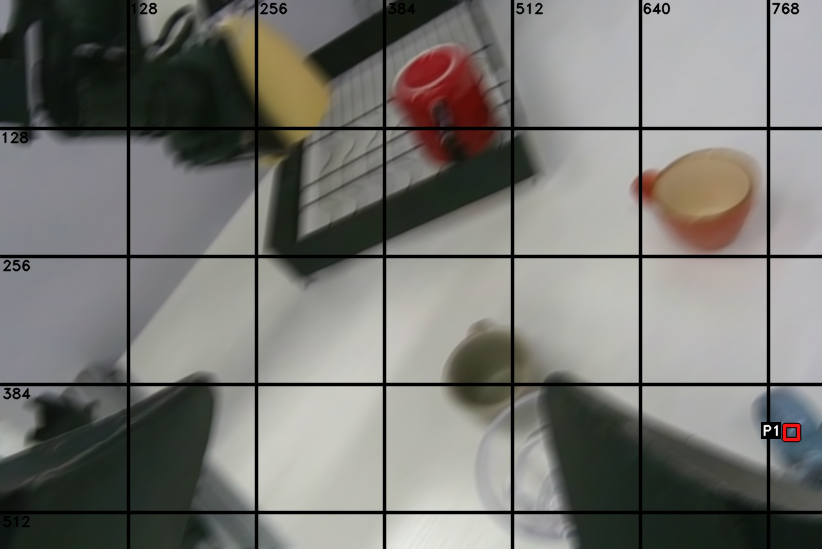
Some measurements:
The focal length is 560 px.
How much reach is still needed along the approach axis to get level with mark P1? 4.2 cm
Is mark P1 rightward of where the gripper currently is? Yes
